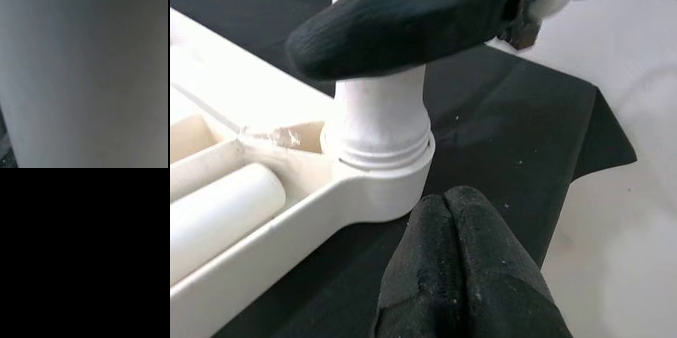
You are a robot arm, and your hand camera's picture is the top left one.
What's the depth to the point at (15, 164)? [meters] The camera is 0.063 m from the point at (15, 164).
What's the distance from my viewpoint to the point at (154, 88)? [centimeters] Roughly 4.2 cm.
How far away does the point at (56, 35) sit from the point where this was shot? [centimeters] Approximately 3.9 cm.
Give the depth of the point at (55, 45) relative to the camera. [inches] Estimated at 1.6 in.
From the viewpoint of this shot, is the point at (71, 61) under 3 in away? Yes
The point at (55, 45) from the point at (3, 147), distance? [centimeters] I get 4.3 cm.
